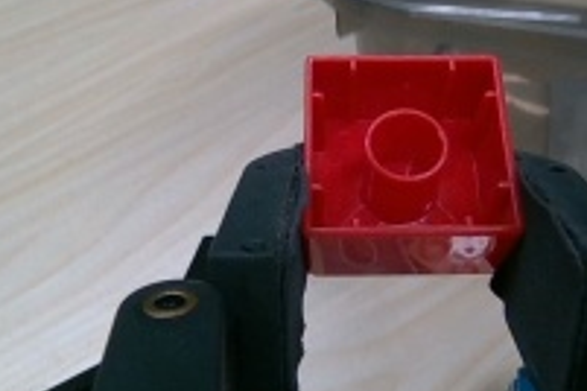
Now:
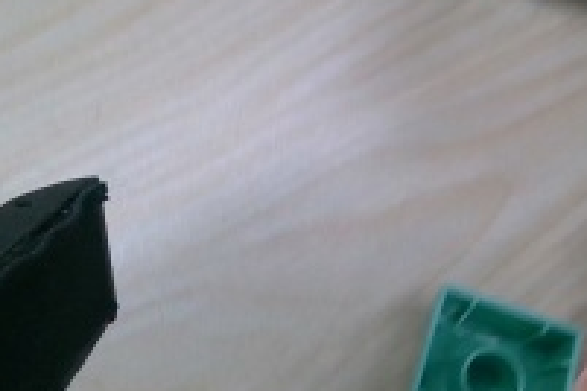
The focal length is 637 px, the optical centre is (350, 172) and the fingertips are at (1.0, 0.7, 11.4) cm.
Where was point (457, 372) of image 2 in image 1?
out of view
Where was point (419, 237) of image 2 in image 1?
out of view
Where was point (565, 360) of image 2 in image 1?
out of view
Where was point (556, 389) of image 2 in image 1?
out of view
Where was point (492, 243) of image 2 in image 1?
out of view
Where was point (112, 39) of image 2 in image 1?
[100, 281]
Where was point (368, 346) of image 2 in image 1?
out of view
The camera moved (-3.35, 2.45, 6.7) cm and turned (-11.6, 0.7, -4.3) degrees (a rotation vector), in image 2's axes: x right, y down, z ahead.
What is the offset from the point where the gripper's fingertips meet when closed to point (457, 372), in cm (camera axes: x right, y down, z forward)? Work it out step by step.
Match in image 1: out of view, so can't triangulate
Depth by eye ≈ 13.6 cm
Right of the camera = (x − centre x) × depth / focal length = (457 − 350) × 13.6 / 637 = 2.3 cm
Down from the camera = (y − centre y) × depth / focal length = (372 − 172) × 13.6 / 637 = 4.3 cm
Offset = (right, down, depth) − fingertips = (2.3, 4.3, 13.6) − (1.0, 0.7, 11.4) = (1.3, 3.6, 2.2) cm
Is that point where the fingertips would close? no
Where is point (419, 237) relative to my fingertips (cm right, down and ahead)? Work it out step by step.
Match in image 1: out of view, so can't triangulate
Depth by eye ≈ 16.8 cm
Right of the camera = (x − centre x) × depth / focal length = (419 − 350) × 16.8 / 637 = 1.8 cm
Down from the camera = (y − centre y) × depth / focal length = (237 − 172) × 16.8 / 637 = 1.7 cm
Offset = (right, down, depth) − fingertips = (1.8, 1.7, 16.8) − (1.0, 0.7, 11.4) = (0.8, 1.0, 5.4) cm
Is that point where the fingertips would close? no
